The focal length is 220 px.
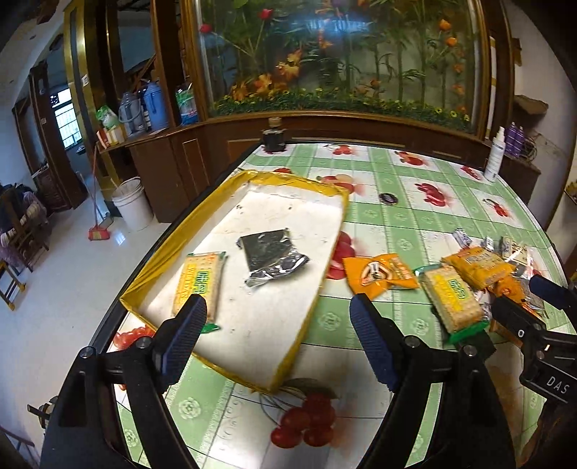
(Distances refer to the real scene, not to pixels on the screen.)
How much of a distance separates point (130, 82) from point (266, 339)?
7.469ft

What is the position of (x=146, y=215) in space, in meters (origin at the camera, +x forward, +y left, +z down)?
(1.646, 1.113, -0.176)

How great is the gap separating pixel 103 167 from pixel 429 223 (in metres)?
2.338

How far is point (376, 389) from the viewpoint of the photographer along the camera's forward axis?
0.488ft

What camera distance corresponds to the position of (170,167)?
1.321 meters

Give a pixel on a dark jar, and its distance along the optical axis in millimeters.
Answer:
(274, 139), 551 millimeters

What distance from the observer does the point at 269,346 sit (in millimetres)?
194

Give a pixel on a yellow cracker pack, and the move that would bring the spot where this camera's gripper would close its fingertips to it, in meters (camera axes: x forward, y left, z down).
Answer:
(451, 299), offset (0.044, -0.183, 0.032)

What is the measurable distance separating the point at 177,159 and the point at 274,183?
119.3 centimetres

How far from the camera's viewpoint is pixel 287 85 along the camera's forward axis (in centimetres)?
105.6

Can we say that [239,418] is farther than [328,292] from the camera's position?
No

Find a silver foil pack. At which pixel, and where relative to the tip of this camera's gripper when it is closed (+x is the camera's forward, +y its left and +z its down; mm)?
[271, 258], offset (115, 7, -11)

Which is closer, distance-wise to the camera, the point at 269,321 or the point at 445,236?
the point at 269,321

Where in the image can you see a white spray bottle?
(494,155)

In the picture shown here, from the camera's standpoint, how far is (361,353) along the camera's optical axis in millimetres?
179

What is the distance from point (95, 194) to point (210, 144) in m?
1.556

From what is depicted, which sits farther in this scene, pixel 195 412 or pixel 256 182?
pixel 256 182

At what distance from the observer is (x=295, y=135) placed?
3.907 feet

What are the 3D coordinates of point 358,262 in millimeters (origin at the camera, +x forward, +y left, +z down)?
(242, -92, 29)

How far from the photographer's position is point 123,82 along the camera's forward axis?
4.132 feet

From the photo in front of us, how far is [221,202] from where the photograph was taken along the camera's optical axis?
339 millimetres

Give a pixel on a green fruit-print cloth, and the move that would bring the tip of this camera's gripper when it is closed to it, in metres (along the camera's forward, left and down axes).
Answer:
[415,202], offset (0.222, -0.255, -0.098)

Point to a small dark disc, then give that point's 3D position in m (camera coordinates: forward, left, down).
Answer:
[388, 197], at (0.361, -0.201, -0.070)
